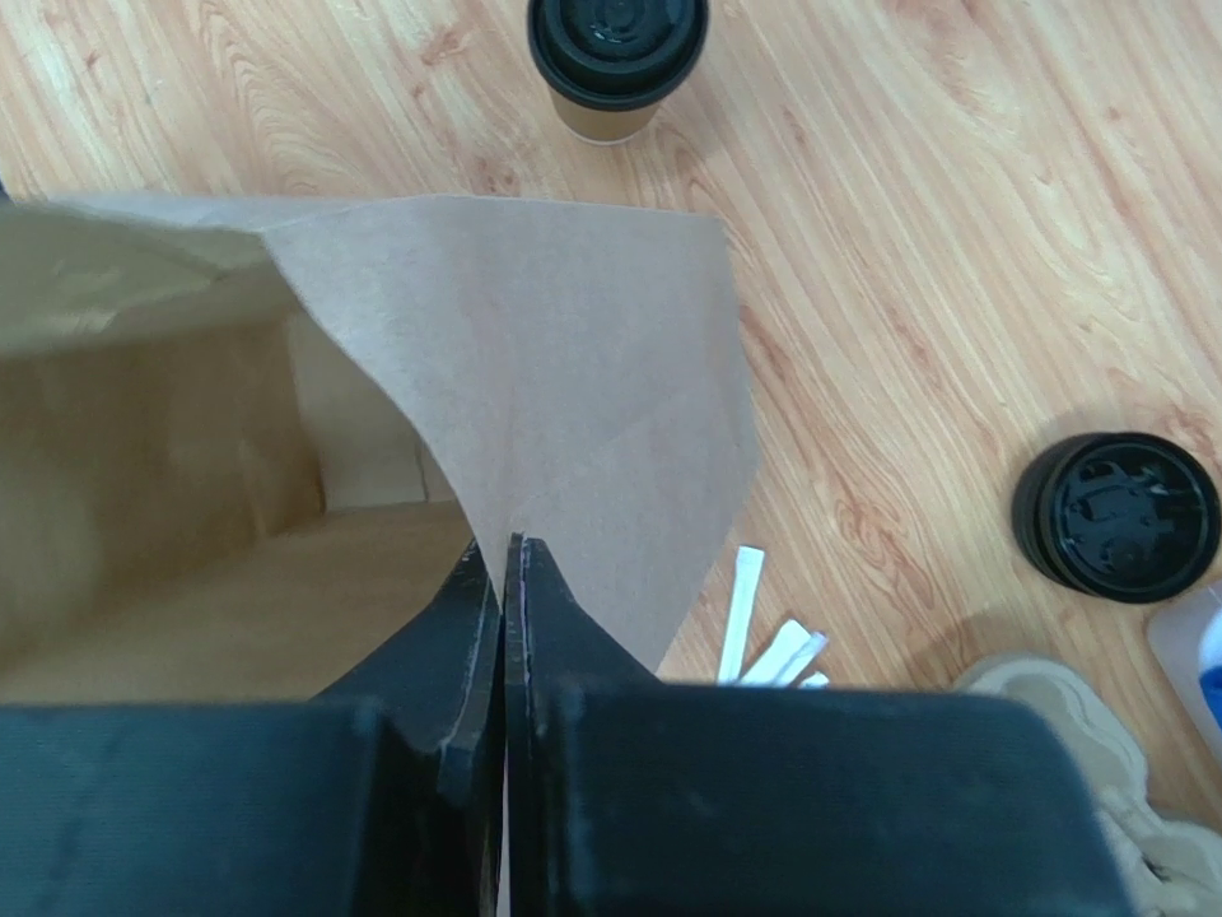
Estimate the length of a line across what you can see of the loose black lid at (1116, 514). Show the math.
Actual span ~ 8.9 cm
Opposite edges: (1116, 433), (1116, 601)
Span in pixels = 601 - 433 = 168 px
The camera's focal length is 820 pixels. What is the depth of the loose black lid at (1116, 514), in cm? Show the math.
Depth = focal length * actual span / span in pixels = 820 * 8.9 / 168 = 43.4 cm
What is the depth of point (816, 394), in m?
0.487
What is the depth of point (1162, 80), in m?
0.473
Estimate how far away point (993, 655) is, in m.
0.481
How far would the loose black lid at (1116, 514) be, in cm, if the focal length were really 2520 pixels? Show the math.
Depth = focal length * actual span / span in pixels = 2520 * 8.9 / 168 = 133.5 cm
